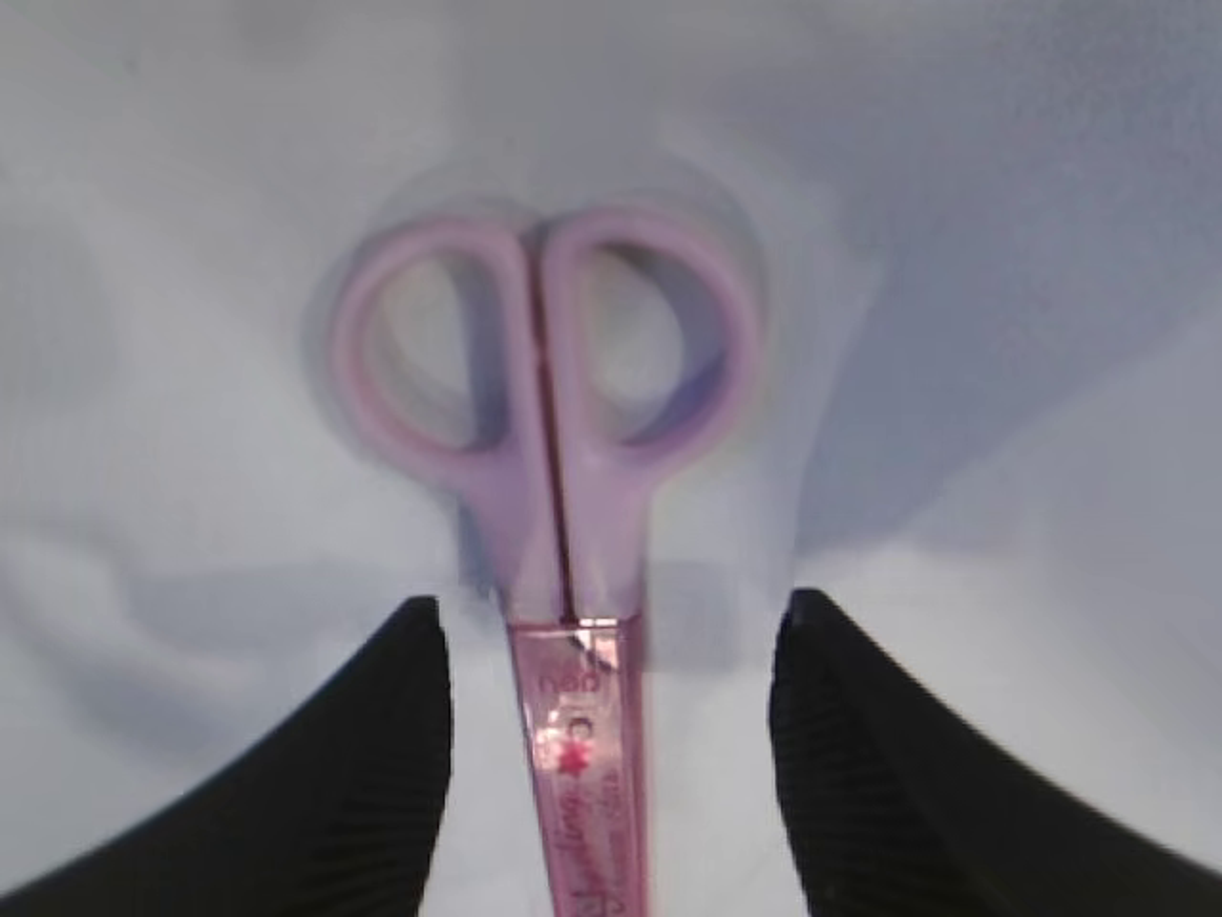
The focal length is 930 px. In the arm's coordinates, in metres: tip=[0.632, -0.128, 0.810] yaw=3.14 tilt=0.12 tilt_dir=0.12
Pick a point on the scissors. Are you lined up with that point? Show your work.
Scissors: pixel (550, 480)
Where the gripper would land: (610, 592)
Error right in the picture ≈ -0.008 m
Error up in the picture ≈ 0.016 m
Picture right, in the arm's axes = (cos(yaw), sin(yaw)) = (cos(3.14), sin(3.14)) = (-1.000, 0.002)
Picture up, in the arm's axes = (-sin(yaw), cos(yaw)) = (-0.002, -1.000)
Move = error right × picture right + error up × picture up = -0.008 × (-1.000, 0.002) + 0.016 × (-0.002, -1.000) = (0.008, -0.016) m
New position = tip + move = (0.632, -0.128) + (0.008, -0.016) = (0.640, -0.144) m
Length of the move = √(0.008² + (-0.016)²) = 0.018 m
Lined up (within 0.02 m)? 0.018 < 0.02, so yes
